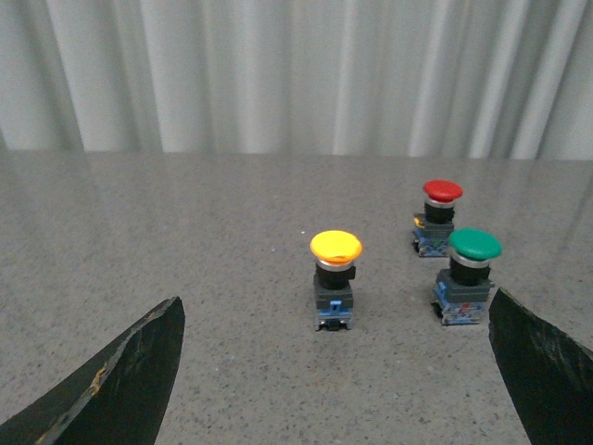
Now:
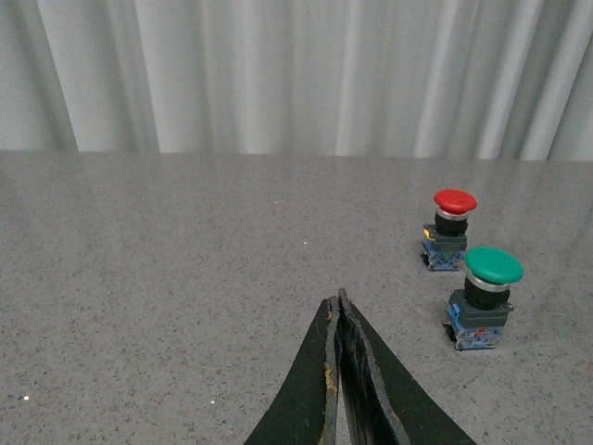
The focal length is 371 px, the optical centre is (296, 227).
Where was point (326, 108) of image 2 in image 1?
[323, 109]
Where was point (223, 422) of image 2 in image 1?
[226, 386]
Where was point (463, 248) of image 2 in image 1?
[451, 235]
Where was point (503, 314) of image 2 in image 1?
[485, 290]
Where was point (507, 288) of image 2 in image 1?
[487, 265]
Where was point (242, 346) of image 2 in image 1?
[243, 322]
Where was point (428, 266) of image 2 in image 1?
[418, 253]
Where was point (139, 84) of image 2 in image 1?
[144, 86]
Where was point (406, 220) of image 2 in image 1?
[399, 212]
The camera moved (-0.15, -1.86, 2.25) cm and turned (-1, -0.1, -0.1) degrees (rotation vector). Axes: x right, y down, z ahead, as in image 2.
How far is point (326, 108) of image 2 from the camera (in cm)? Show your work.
In image 1: (323, 109)
Lens distortion: small
With the camera's turn undone = (323, 109) rotated by (1, 0.1, 0.1) degrees = (324, 102)
Shift in y = 102 − 108 = -6 px, too small to triangulate
Depth ≈ 61.7 cm
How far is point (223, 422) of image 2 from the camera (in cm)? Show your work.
In image 1: (226, 386)
Lens distortion: small
With the camera's turn undone = (226, 386) rotated by (1, 0.1, 0.1) degrees = (227, 378)
Shift in y = 378 − 422 = -44 px
Pixels from centre = 378 − 227 = 151 px
Depth = (focal length × move down − pixels from centre × move ahead) / shift = (371 × (-1.86) − 151 × 2.25) / (-44) = (-690.06 − 339.75) / (-44) = -1029.81 / (-44) = 23.4 cm
